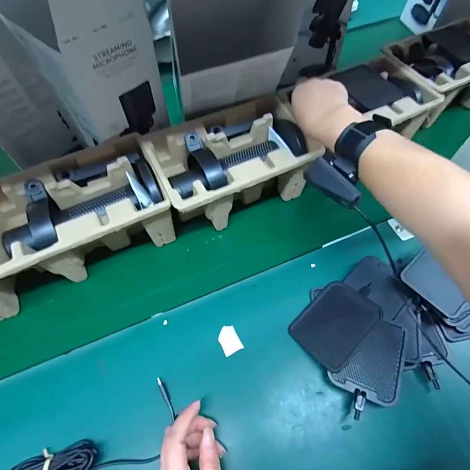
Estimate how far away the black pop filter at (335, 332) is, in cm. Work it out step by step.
Edge pixels: (360, 293), (310, 355)
Physical size ~ 10.1 cm
Size in the image = sqrt((360 - 310)**2 + (355 - 293)**2) = 80 px
Focal length ~ 310 px
Distance from the camera = focal length * physical size / size in the image = 310 * 10.1 / 80 = 39.1 cm
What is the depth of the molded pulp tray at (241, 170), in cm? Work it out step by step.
Edge pixels: (172, 207), (319, 143)
Physical size ~ 24.4 cm
Size in the image = sqrt((319 - 172)**2 + (207 - 143)**2) = 160 px
Distance from the camera = focal length * physical size / size in the image = 310 * 24.4 / 160 = 47.3 cm
